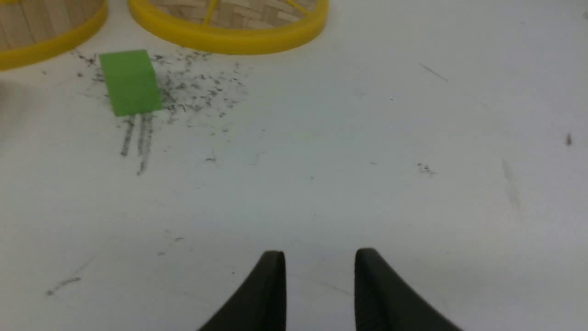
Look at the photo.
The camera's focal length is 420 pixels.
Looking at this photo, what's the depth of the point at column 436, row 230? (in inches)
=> 11.0 inches
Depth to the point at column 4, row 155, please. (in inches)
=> 11.0 inches
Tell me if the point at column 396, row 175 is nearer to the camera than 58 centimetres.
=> yes
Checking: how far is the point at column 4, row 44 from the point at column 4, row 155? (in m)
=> 0.110 metres
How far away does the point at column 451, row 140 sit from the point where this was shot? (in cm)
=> 34.9 centimetres
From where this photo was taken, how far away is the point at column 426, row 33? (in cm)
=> 48.7 centimetres
